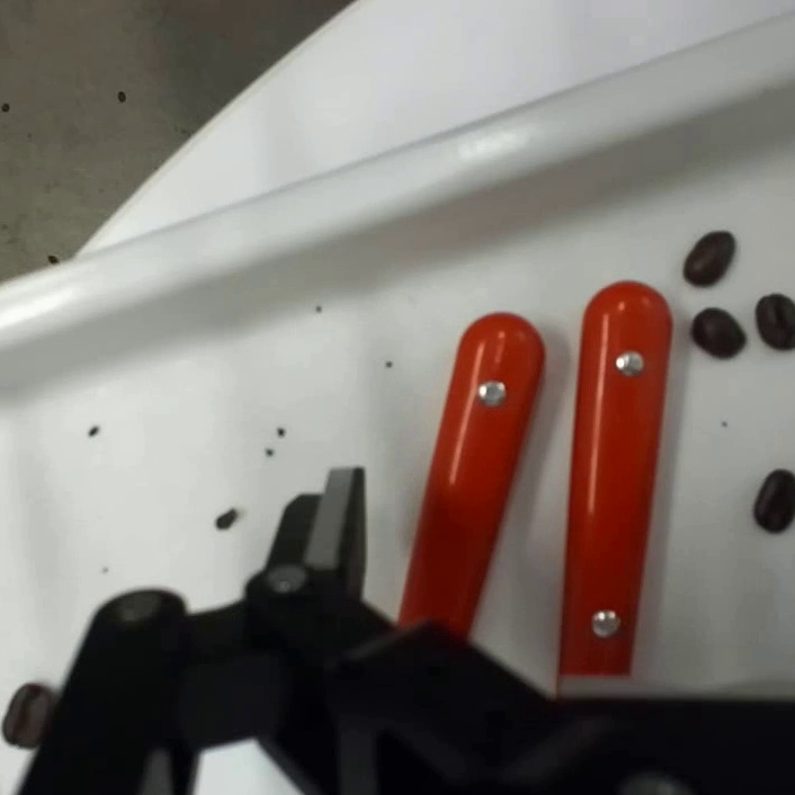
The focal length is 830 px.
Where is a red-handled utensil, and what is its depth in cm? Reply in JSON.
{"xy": [493, 386], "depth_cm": 15.9}
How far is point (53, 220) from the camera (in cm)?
95.6
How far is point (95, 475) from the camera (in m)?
0.178
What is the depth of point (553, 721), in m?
0.085
